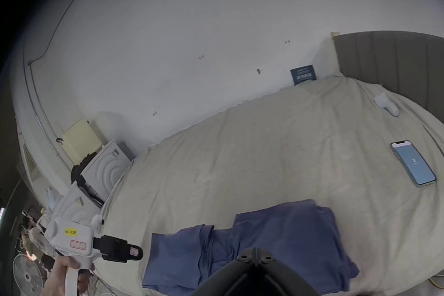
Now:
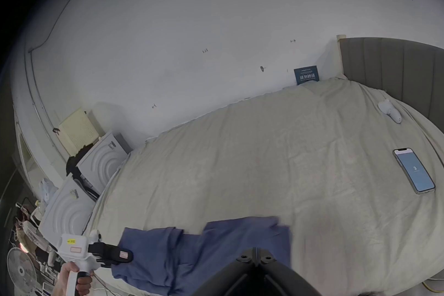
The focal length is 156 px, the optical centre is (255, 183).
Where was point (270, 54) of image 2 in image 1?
[266, 56]
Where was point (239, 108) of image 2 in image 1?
[237, 111]
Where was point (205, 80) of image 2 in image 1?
[203, 85]
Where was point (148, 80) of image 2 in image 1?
[148, 87]
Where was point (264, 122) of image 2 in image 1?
[261, 123]
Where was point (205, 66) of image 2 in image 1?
[202, 72]
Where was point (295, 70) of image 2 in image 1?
[292, 70]
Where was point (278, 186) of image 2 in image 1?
[273, 186]
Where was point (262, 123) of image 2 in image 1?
[259, 125]
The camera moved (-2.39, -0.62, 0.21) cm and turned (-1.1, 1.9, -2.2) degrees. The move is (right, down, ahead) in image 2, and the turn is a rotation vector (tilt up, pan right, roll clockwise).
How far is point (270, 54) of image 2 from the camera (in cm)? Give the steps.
Same point in image 1: (266, 56)
Lens distortion: too large to triangulate
Depth ≈ 84.7 cm
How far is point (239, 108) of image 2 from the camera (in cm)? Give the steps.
Same point in image 1: (237, 111)
Lens distortion: too large to triangulate
Depth ≈ 87.2 cm
